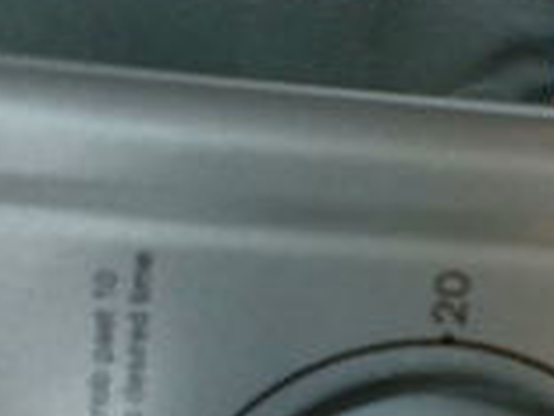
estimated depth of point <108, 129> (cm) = 8.1
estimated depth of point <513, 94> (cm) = 36.1
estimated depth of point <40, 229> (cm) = 8.1
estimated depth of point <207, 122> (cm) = 8.2
